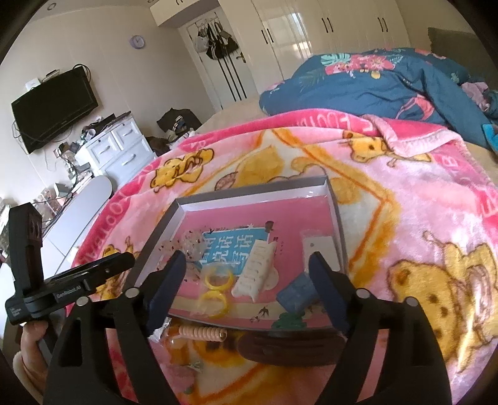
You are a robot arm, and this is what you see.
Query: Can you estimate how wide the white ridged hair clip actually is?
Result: 2.9 cm
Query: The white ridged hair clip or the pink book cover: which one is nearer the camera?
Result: the white ridged hair clip
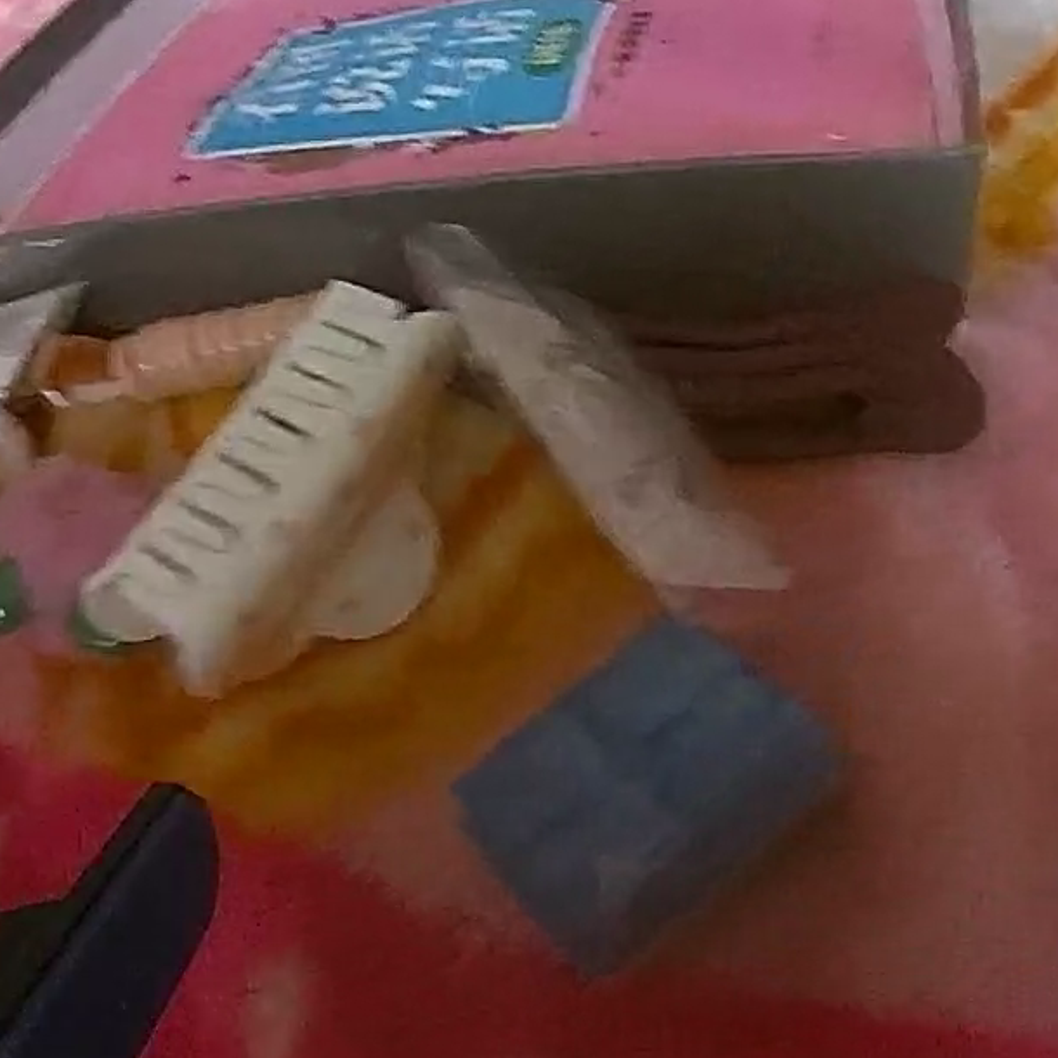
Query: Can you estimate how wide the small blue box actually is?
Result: 4.3 cm
